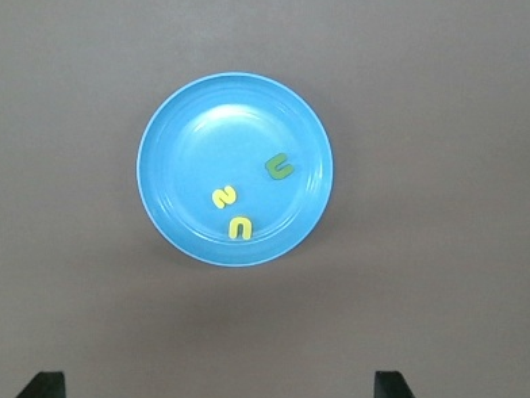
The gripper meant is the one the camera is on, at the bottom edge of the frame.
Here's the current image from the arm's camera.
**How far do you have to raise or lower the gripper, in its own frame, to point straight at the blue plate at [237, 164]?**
4.9 cm up

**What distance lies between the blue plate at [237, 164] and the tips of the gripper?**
roughly 39.3 cm

